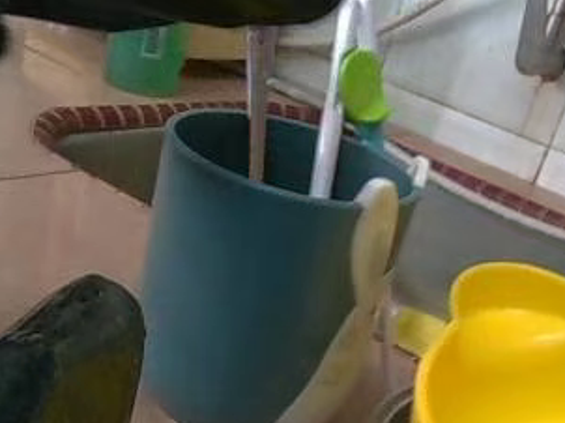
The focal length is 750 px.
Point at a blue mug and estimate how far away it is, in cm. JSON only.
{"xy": [266, 276], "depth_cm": 20.7}
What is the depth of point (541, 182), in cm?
70.3
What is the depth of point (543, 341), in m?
0.246
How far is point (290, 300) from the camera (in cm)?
21.0
